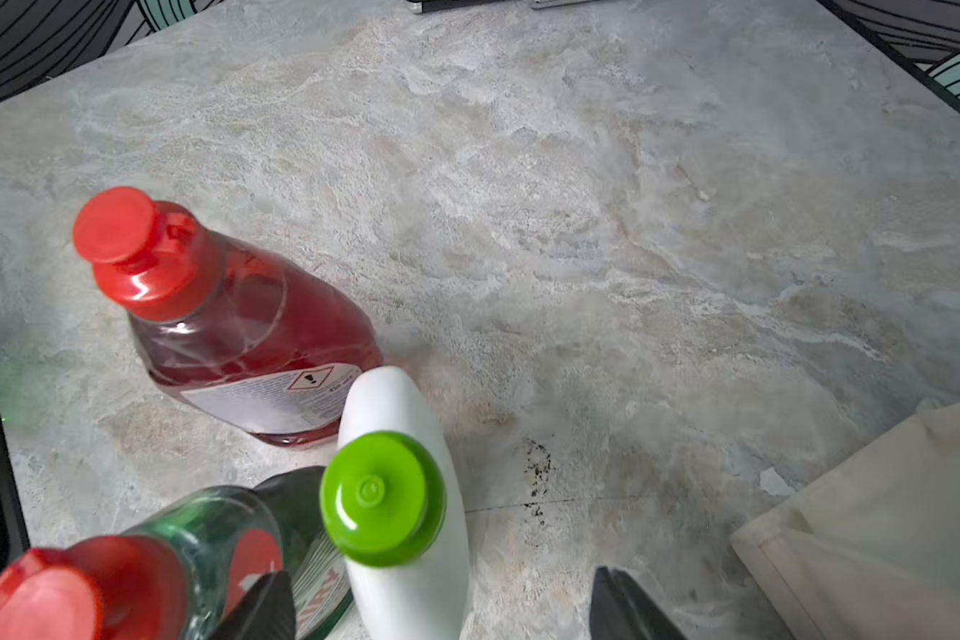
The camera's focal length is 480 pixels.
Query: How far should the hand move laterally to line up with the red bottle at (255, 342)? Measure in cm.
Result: 6.0 cm left
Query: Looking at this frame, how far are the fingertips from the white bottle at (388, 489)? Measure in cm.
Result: 2.2 cm
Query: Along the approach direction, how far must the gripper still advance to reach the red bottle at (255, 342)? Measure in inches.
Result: 3.1 in
